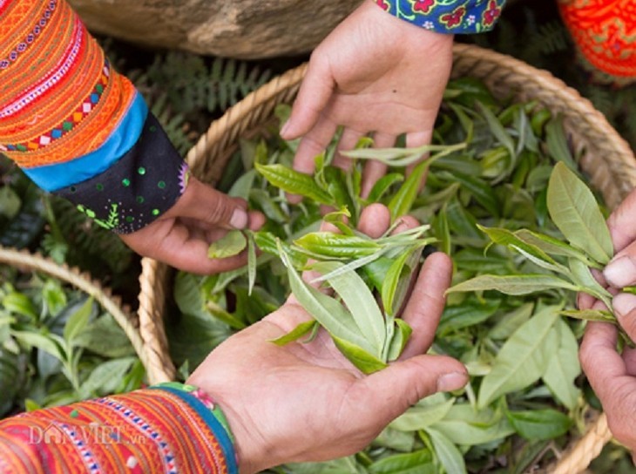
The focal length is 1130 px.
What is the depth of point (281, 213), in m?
0.908
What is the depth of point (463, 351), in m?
0.886
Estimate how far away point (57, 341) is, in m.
0.904
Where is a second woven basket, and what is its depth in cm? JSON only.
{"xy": [467, 62], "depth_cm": 93.2}
